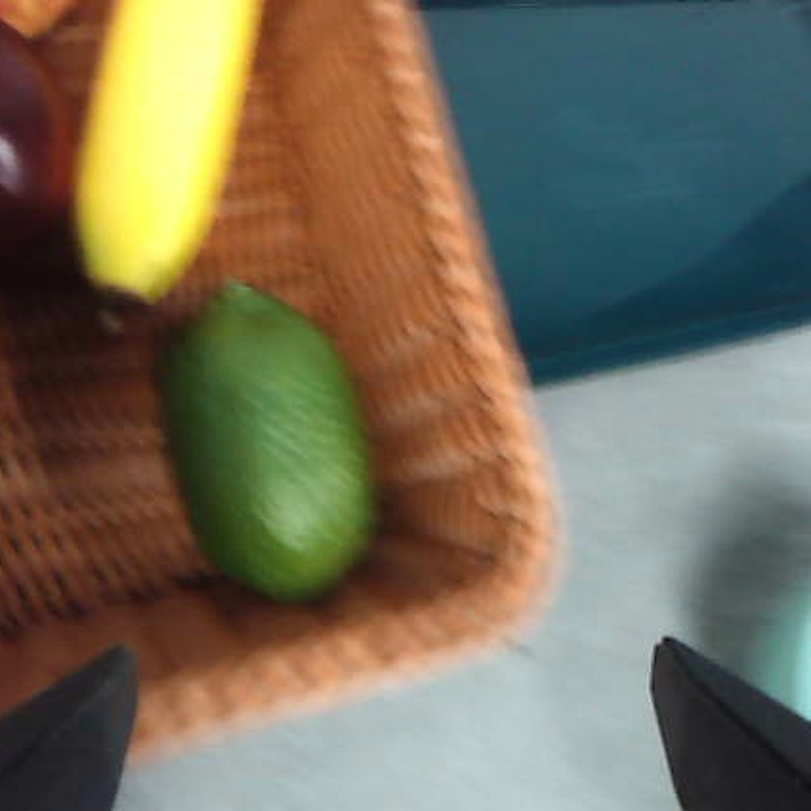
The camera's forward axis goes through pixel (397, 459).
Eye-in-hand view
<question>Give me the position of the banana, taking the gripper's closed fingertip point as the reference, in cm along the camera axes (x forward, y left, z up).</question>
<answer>(11.8, 6.4, 13.2)</answer>
